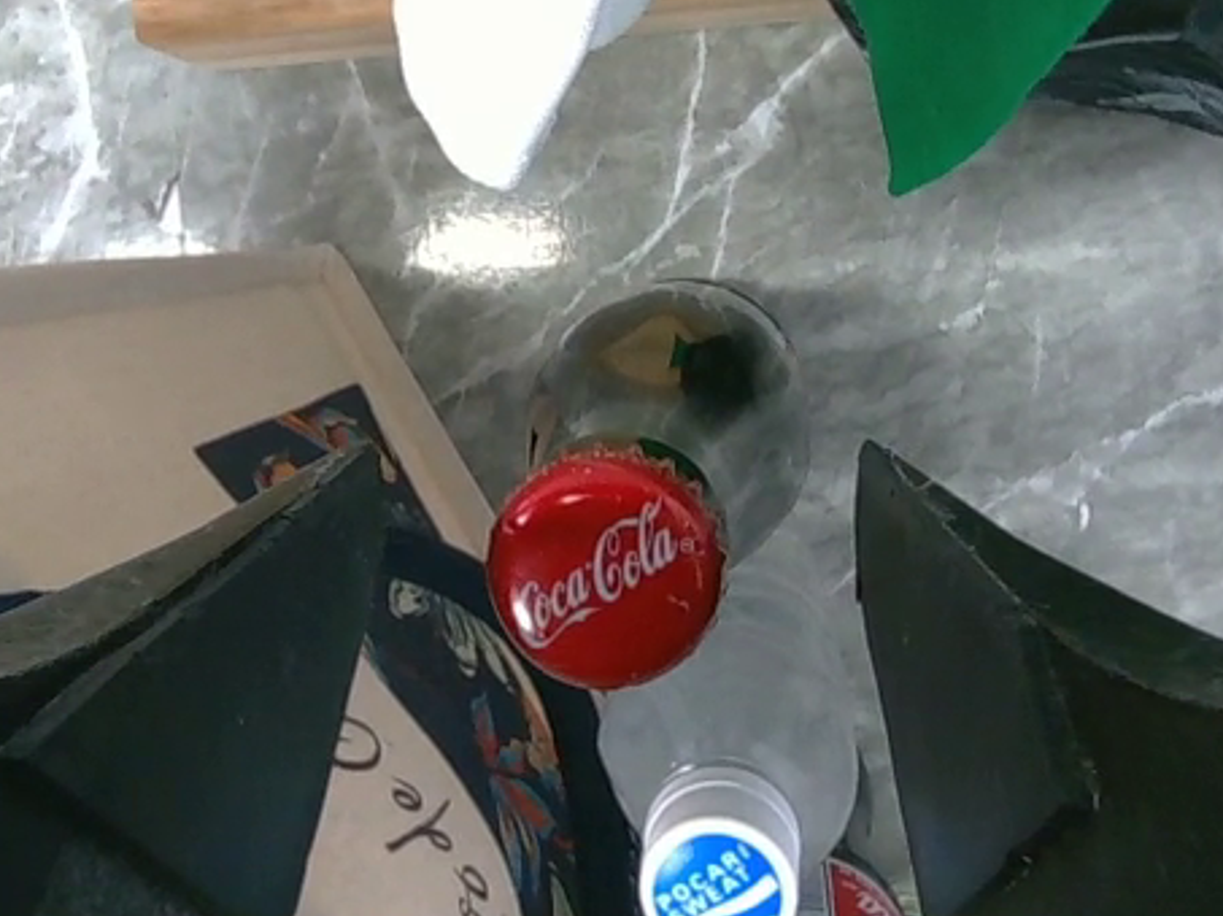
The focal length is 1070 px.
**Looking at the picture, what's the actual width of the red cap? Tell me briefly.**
Maybe 0.026 m.

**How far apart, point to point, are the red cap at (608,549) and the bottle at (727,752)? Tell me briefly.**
Best guess: 0.123 m.

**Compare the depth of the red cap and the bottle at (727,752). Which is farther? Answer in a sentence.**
The more distant is the bottle.

